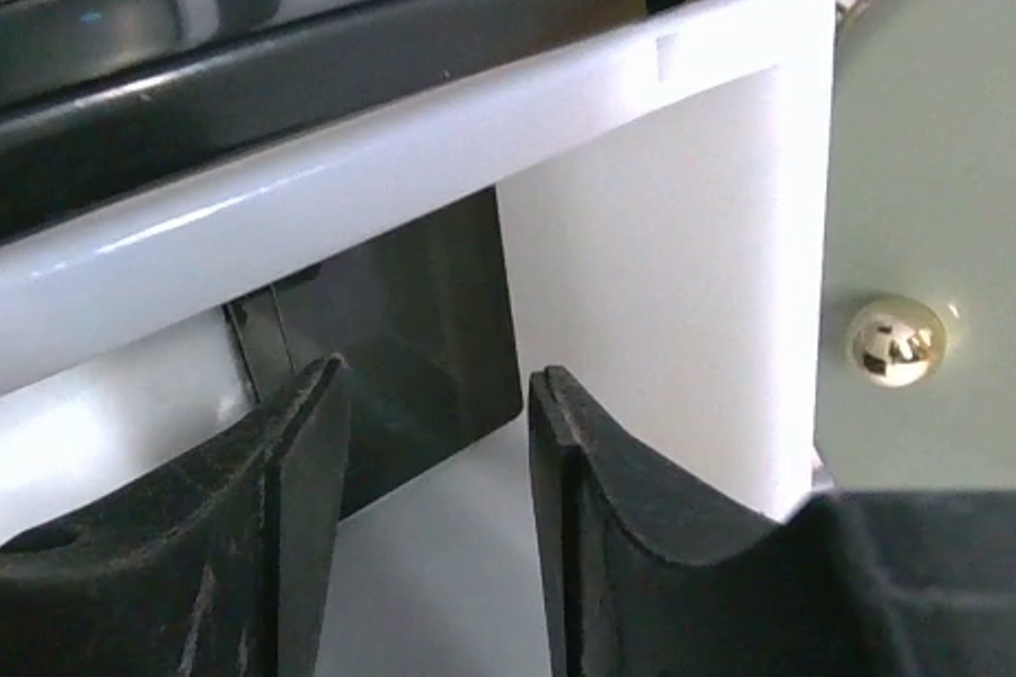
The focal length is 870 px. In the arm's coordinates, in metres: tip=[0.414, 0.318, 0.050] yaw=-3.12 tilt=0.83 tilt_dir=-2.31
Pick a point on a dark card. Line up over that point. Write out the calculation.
Dark card: pixel (377, 347)
Where the gripper would land: (353, 314)
Gap right in the image ~ 0.006 m
Gap up in the image ~ -0.008 m
Image right, in the arm's axes = (cos(yaw), sin(yaw)) = (cos(-3.12), sin(-3.12)) = (-1.000, -0.022)
Image up, in the arm's axes = (-sin(yaw), cos(yaw)) = (0.022, -1.000)
Move = gap right * image right + gap up * image up = 0.006 * (-1.000, -0.022) + (-0.008) * (0.022, -1.000) = (-0.006, 0.008) m
Target = tip + move = (0.414, 0.318) + (-0.006, 0.008) = (0.408, 0.326) m
Distance to move = sqrt((-0.006)**2 + 0.008**2) = 0.010 m
Lined up before the move (within 0.02 m)? 0.010 < 0.02, so yes
